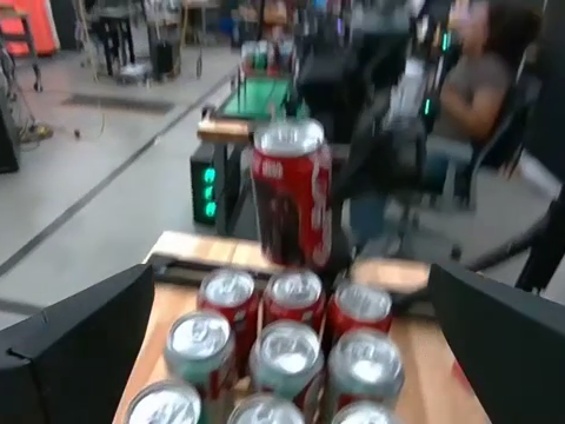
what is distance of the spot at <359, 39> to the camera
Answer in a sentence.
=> It's roughly 377mm from the lens.
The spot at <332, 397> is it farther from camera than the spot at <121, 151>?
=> nope
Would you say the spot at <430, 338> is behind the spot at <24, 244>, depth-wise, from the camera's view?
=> nope
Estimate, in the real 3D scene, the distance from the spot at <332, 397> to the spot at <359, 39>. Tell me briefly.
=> Estimated: 332mm.
